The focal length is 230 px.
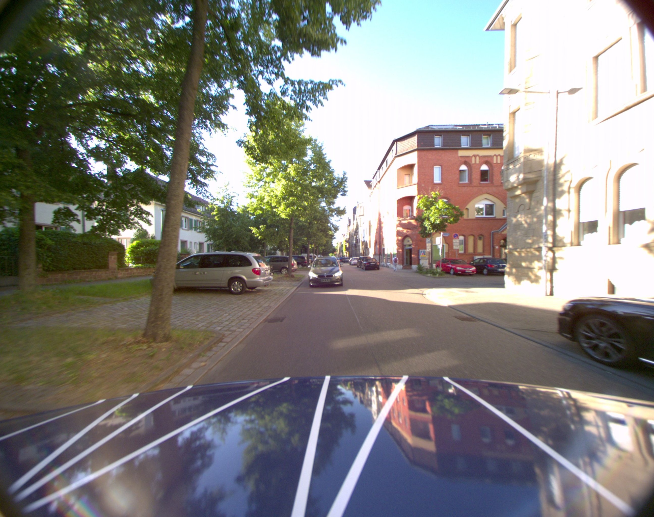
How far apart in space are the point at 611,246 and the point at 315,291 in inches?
397

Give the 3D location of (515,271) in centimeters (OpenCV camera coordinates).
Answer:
(784, 44, 962)

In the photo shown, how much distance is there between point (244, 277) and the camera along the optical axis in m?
9.23

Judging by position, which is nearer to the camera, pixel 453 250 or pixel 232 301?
pixel 232 301

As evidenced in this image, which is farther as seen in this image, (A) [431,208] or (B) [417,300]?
(A) [431,208]

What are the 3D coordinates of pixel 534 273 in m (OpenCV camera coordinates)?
(7.84, 0.45, 8.75)

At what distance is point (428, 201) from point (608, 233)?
13.8 meters

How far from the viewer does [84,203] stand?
7737 millimetres

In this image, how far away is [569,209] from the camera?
7433 millimetres

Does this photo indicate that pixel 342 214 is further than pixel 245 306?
Yes

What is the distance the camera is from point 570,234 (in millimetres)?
7432

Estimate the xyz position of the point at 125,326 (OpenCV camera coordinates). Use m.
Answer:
(-4.88, 1.57, 5.51)

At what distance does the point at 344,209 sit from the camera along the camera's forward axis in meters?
26.5

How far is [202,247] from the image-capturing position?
29459mm

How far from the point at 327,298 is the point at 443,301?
176 inches

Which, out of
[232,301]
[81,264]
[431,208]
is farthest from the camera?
[431,208]

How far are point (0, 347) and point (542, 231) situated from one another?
14290 millimetres

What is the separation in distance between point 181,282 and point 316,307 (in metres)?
5.74

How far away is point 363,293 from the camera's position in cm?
1076

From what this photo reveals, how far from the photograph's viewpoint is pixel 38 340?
4.23 meters

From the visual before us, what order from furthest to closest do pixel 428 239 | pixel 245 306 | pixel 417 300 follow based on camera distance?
pixel 428 239
pixel 417 300
pixel 245 306

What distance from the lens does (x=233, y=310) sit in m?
7.21

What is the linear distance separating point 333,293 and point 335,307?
2740 millimetres
